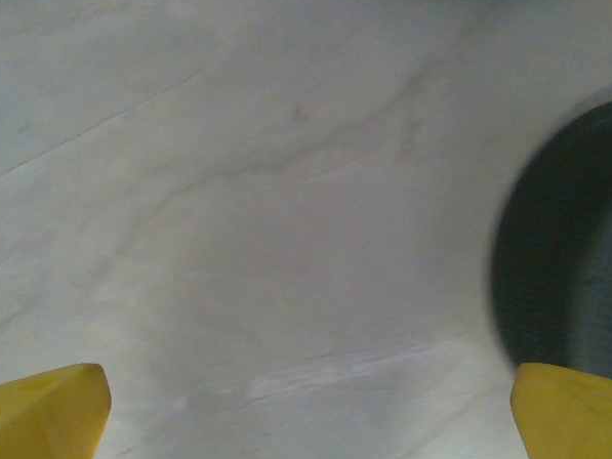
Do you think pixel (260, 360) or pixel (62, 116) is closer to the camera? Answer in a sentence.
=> Pixel (62, 116) is nearer.
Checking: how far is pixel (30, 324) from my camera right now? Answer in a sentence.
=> I'd estimate 193 millimeters.
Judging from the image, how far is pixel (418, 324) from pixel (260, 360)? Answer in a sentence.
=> The distance is about 89 millimeters.
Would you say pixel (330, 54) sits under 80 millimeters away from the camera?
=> no
